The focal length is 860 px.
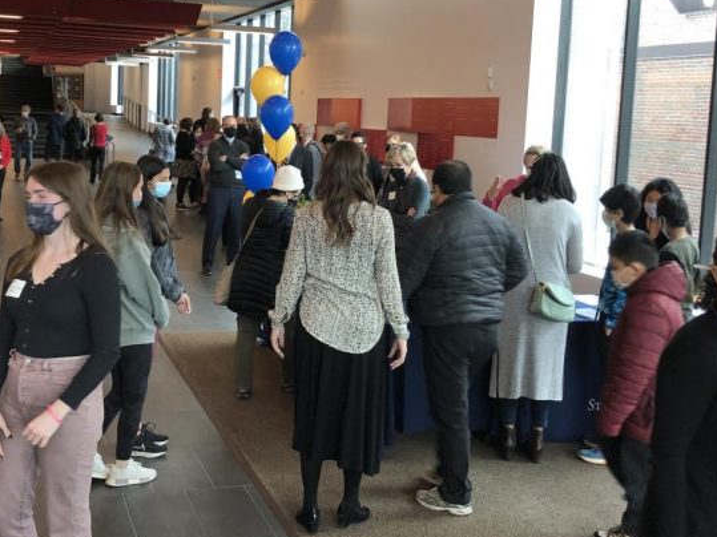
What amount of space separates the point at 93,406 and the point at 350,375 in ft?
3.79

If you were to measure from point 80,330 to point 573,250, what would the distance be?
2.64m

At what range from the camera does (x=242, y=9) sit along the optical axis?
16.9 m

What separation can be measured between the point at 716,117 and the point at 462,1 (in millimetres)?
3372

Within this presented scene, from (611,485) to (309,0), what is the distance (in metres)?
10.9

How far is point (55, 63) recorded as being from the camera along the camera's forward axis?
29.4 m

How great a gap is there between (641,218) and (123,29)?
11730 mm

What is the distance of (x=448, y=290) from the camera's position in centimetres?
366

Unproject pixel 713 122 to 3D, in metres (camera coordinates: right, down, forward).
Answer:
(2.56, -1.06, 6.42)

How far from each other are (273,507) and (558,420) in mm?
1743

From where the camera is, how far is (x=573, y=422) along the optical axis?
478 cm

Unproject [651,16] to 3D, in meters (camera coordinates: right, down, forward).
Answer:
(2.37, -2.06, 7.10)

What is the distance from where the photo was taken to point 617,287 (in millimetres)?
4164

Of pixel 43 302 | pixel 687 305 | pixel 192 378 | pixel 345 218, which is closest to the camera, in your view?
pixel 43 302

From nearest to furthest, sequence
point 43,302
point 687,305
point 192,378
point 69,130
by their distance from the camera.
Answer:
point 43,302, point 687,305, point 192,378, point 69,130

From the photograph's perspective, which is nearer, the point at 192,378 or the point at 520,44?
the point at 192,378

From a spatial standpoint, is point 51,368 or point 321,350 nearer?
point 51,368

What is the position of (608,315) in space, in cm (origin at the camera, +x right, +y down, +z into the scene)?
(119, 22, 426)

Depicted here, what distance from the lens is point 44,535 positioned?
3401 millimetres

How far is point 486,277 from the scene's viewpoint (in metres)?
3.71

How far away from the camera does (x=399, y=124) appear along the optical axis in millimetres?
10307

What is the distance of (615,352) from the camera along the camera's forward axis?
330cm

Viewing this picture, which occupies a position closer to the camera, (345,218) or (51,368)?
(51,368)
